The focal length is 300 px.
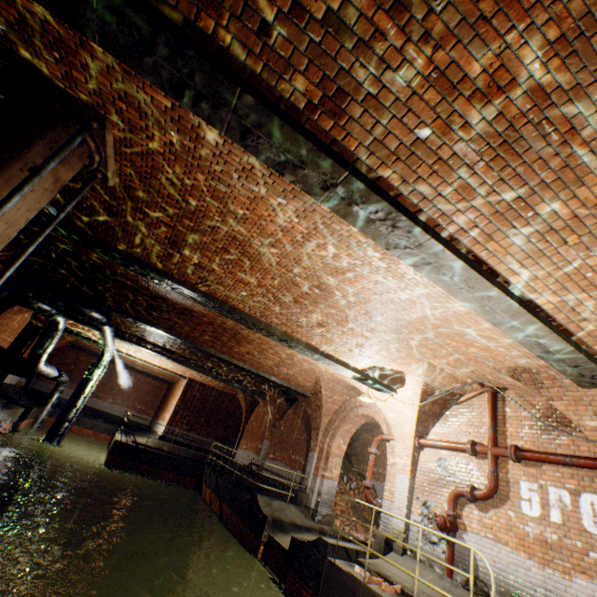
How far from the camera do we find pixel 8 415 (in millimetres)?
13727

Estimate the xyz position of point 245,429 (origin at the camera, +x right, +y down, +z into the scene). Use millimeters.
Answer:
(-3650, 9076, 20672)

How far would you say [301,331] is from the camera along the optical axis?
7707mm

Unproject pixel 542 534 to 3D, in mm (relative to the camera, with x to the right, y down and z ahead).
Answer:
(4766, 4620, 5832)

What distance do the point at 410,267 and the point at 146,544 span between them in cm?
1909

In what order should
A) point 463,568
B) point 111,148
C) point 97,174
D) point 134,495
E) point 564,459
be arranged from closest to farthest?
point 111,148 → point 97,174 → point 564,459 → point 463,568 → point 134,495

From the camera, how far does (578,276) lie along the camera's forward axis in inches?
146

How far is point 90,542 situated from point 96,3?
1976 cm

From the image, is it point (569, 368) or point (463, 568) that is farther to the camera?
point (463, 568)

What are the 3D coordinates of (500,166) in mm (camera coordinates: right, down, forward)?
(1973, -1289, 2916)

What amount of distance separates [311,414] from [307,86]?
43.2 feet

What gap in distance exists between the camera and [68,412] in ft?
54.4

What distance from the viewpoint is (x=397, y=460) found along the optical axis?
29.8ft

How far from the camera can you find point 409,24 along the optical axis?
227 cm

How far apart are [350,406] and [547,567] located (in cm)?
722

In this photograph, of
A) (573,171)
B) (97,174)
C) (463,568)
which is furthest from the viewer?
(463,568)

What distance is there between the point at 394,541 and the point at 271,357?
21.3 ft

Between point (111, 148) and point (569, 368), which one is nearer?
point (111, 148)

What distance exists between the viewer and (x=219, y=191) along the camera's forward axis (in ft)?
14.7

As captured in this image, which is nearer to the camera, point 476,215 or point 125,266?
point 476,215

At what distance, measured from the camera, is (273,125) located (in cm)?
287

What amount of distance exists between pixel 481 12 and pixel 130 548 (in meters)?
21.2

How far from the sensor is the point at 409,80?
2.53 metres
